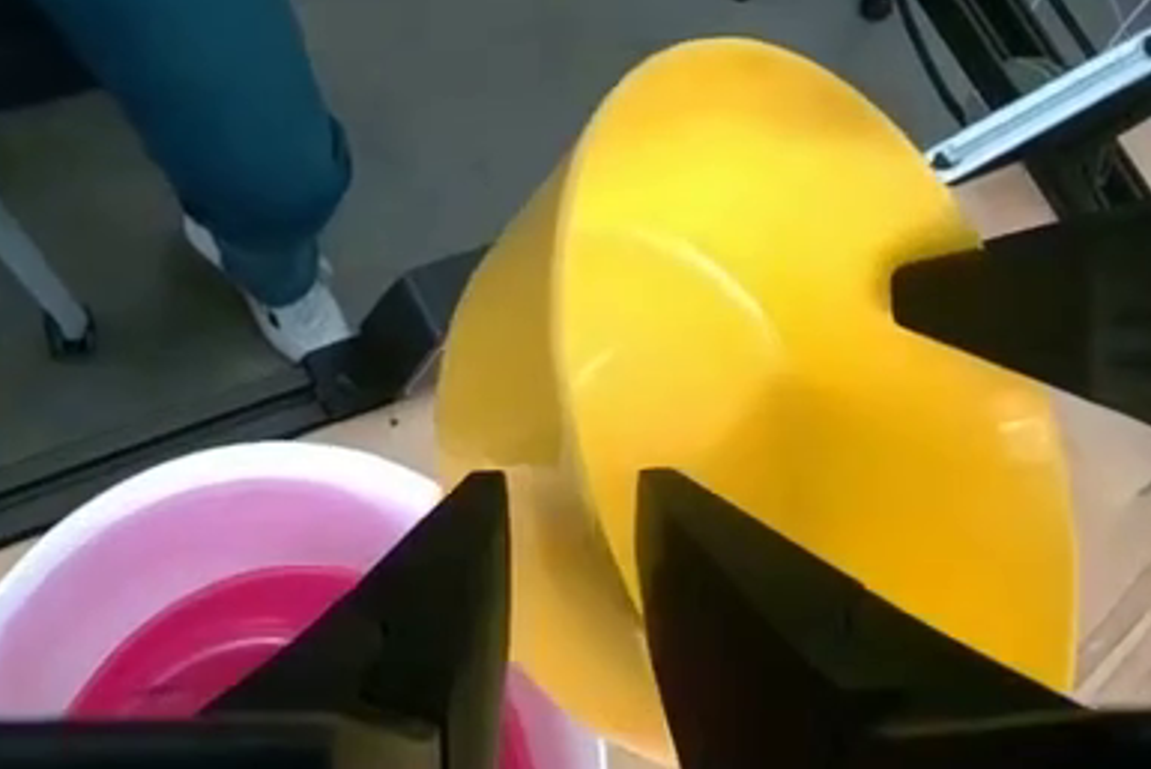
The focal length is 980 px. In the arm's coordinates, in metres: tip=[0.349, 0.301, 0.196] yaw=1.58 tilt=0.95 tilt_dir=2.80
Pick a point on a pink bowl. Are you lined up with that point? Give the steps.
Pink bowl: pixel (192, 608)
Spot straight below the gripper: (215, 736)
Error right in the image ≈ -0.017 m
Error up in the image ≈ 0.023 m
Image right, in the arm's axes = (cos(yaw), sin(yaw)) = (cos(1.58), sin(1.58)) = (-0.009, 1.000)
Image up, in the arm's axes = (-sin(yaw), cos(yaw)) = (-1.000, -0.009)
Move = error right × image right + error up × image up = -0.017 × (-0.009, 1.000) + 0.023 × (-1.000, -0.009) = (-0.023, -0.017) m
Target = tip + move = (0.349, 0.301) + (-0.023, -0.017) = (0.326, 0.284) m
Length of the move = √((-0.023)² + (-0.017)²) = 0.029 m
Lined up (within 0.02 m)? 0.029 ≥ 0.02, so no
